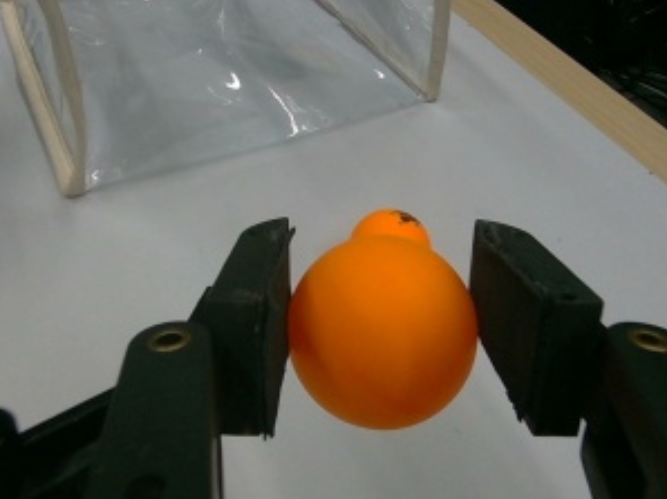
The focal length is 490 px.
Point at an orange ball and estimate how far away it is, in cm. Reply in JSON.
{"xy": [383, 323], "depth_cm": 8.1}
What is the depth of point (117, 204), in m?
0.254
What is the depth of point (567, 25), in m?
1.444
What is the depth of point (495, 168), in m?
0.314
